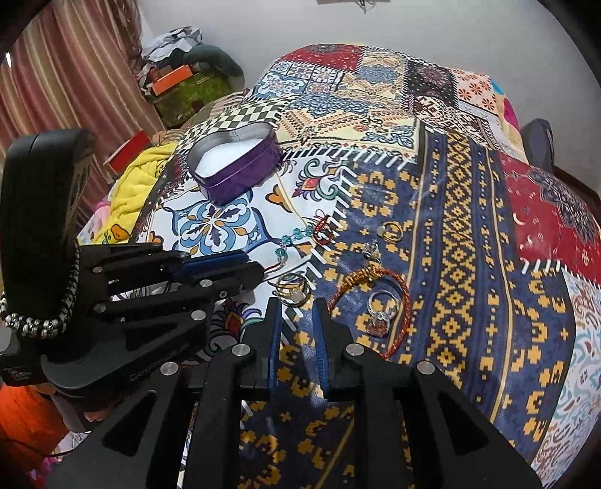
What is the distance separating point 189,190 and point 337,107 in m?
0.201

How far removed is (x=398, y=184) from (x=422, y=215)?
3.4cm

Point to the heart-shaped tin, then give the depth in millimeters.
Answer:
[236,169], 194 millimeters

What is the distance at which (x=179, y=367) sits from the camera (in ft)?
0.218

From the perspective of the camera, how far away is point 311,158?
0.211 meters

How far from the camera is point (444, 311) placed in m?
0.109

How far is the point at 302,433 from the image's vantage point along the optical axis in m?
0.094

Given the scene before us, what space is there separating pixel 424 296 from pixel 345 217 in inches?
3.55

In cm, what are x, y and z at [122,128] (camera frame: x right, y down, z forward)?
(-131.2, -92.0, 124.0)

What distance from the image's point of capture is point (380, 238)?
0.170 metres

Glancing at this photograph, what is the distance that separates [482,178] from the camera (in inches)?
5.90

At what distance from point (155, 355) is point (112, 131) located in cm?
196.4

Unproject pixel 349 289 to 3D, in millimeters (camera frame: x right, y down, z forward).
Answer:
(37, 26, 146)

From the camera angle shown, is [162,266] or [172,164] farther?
[172,164]

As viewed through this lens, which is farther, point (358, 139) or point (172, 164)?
point (172, 164)

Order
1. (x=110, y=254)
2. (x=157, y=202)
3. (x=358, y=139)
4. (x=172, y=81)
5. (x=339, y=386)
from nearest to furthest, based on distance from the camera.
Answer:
(x=339, y=386), (x=110, y=254), (x=358, y=139), (x=157, y=202), (x=172, y=81)

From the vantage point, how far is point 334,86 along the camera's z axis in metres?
0.483

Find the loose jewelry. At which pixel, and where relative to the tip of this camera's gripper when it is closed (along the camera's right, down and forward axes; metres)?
[293, 289], offset (-0.001, -0.010, 0.024)

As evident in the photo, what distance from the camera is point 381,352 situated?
12.0 centimetres
